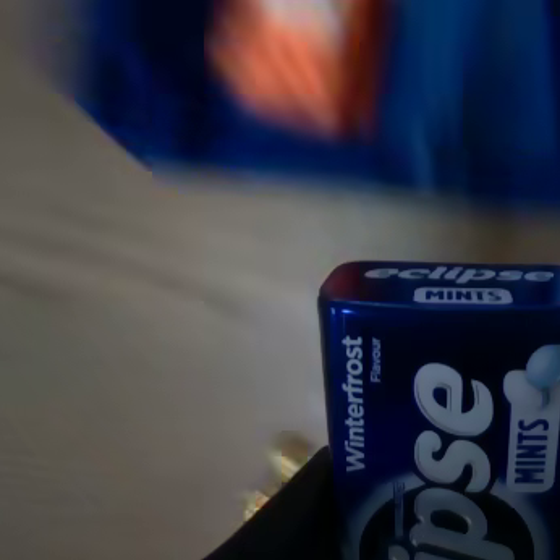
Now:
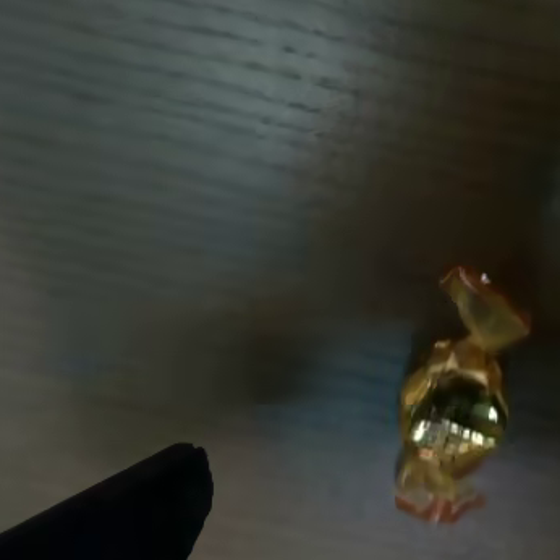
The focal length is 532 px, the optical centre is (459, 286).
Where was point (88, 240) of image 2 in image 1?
[114, 452]
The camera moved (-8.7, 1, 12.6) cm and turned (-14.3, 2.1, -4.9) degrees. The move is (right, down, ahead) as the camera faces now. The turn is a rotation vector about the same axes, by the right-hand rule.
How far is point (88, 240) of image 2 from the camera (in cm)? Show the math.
Match in image 1: (114, 452)
Lens distortion: small
Corrected for the turn = (114, 452) rotated by (14.3, -2.1, 4.9) degrees = (92, 287)
Parallax in y = 287 - 240 = 47 px
Pixels from centre = 287 - 286 = 1 px
Depth = (focal length · move down - pixels from centre · move ahead) / parallax = (532 · 1 - 1 · 12.6) / 47 = (532 - 12.6) / 47 = 519.4 / 47 = 11.1 cm
